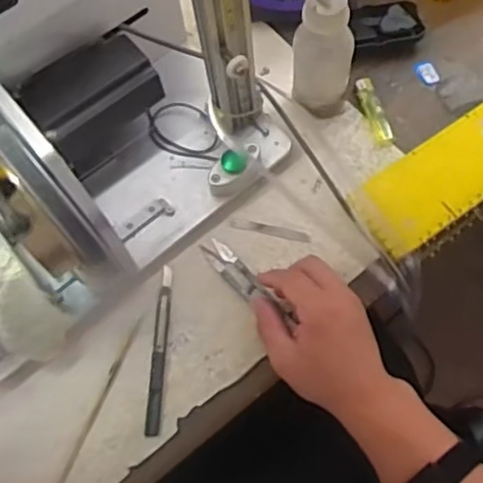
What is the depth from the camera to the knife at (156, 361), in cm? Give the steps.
Edges: (167, 265), (152, 437)
Actual span across the view ≈ 15.2 cm
Span in pixels = √((167 - 152)² + (437 - 265)²) = 173 px
Focal length ≈ 630 px
Depth = focal length · actual span / span in pixels = 630 · 15.2 / 173 = 55.4 cm
